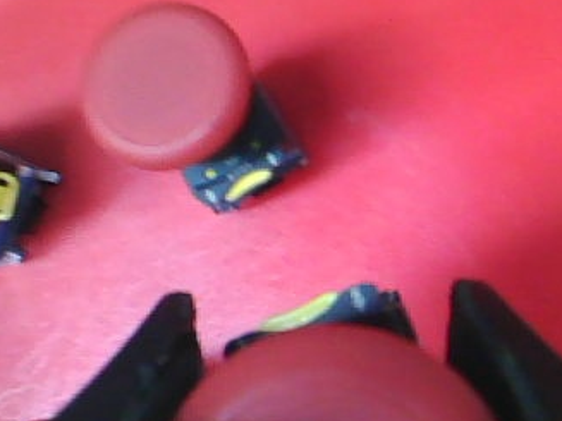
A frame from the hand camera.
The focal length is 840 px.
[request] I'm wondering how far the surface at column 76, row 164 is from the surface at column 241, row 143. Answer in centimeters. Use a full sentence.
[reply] The segment joining the surface at column 241, row 143 and the surface at column 76, row 164 has a length of 7.3 centimeters.
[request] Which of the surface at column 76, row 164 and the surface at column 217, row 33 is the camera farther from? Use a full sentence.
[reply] Of the surface at column 76, row 164 and the surface at column 217, row 33, the one sitting further away is the surface at column 76, row 164.
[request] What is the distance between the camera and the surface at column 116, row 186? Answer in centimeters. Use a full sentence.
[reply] From where the picture was taken, the surface at column 116, row 186 is about 26.4 centimeters away.
